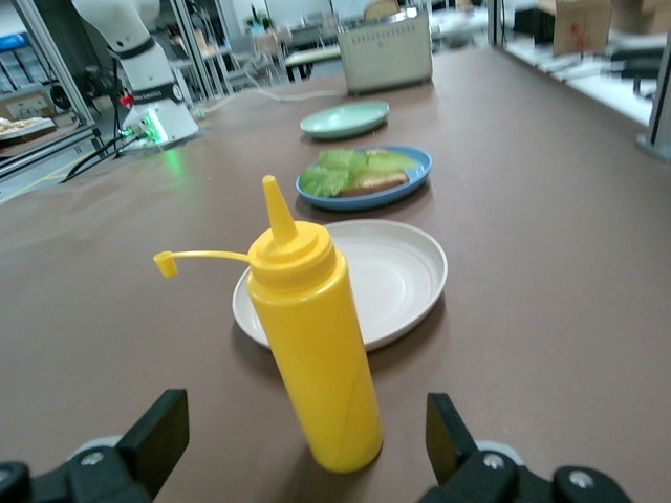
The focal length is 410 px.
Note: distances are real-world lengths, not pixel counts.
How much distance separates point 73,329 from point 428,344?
36.9 cm

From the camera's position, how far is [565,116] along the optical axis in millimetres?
692

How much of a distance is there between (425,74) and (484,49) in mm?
499

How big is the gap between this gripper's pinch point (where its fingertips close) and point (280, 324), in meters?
0.03

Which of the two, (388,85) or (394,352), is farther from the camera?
(388,85)

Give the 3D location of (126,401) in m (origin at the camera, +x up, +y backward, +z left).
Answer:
(-0.119, -0.323, 0.170)

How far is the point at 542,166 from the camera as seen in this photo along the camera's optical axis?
1.783 feet

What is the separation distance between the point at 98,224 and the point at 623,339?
73.4 centimetres

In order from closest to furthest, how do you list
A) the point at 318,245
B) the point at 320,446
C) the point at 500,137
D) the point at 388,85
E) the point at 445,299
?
the point at 318,245 < the point at 320,446 < the point at 445,299 < the point at 500,137 < the point at 388,85

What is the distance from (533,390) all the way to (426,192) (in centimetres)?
33.1

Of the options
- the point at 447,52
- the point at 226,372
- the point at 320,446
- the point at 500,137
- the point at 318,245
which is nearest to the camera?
the point at 318,245

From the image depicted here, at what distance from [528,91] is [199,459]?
92.2cm

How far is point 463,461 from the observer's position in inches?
4.37

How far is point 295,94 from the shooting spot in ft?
4.56

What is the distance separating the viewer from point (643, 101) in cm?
68.4

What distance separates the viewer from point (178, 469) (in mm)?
262

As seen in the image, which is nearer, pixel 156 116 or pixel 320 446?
pixel 320 446

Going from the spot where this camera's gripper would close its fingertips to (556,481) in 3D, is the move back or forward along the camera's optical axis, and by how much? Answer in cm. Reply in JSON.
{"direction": "back", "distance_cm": 6.7}

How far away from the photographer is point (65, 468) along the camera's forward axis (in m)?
0.10

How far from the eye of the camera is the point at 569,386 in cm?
25.7

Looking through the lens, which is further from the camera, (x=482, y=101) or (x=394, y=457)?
(x=482, y=101)

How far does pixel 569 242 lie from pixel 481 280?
0.332ft

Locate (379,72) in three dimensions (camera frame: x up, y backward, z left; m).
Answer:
(0.505, -1.129, -0.114)

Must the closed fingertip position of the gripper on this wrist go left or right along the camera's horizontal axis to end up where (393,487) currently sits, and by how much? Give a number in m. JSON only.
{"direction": "right", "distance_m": 0.042}

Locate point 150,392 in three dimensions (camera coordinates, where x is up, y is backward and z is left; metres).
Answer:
(-0.113, -0.327, 0.152)

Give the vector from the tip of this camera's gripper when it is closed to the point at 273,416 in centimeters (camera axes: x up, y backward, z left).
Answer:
(-5.5, -11.9, 3.5)

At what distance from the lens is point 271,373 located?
319mm
